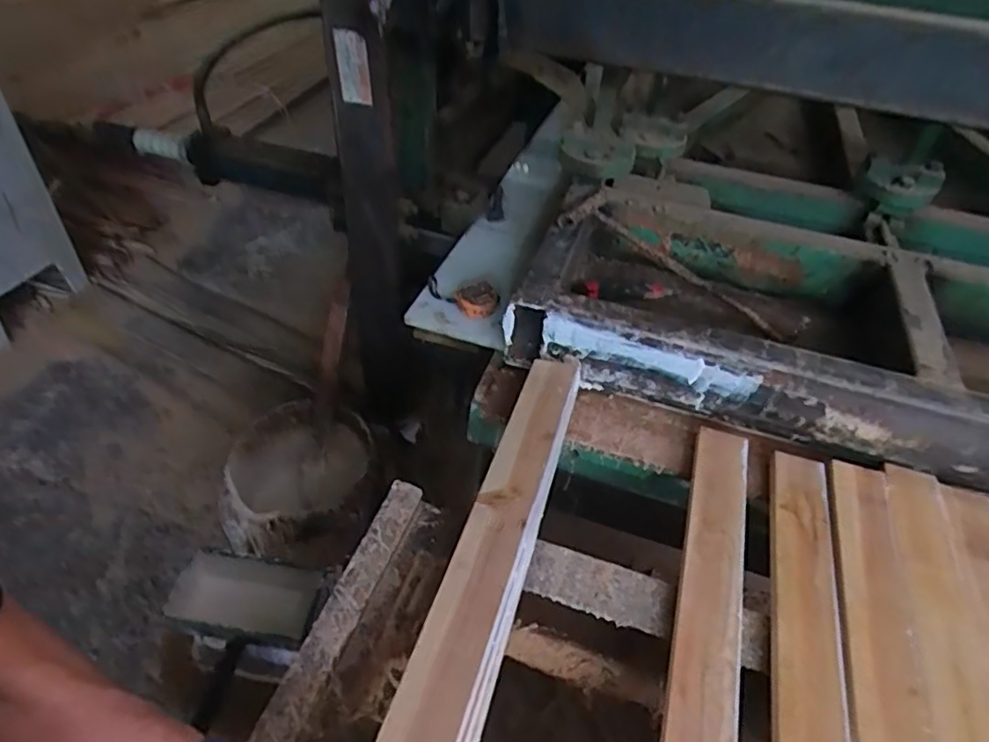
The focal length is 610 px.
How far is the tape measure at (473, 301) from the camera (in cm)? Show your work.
Endpoints: (453, 298), (499, 298)
Real size: about 6.5 cm
Apparent size = 499 - 453 = 46 px
Depth = focal length * real size / apparent size = 610 * 6.5 / 46 = 86.2 cm
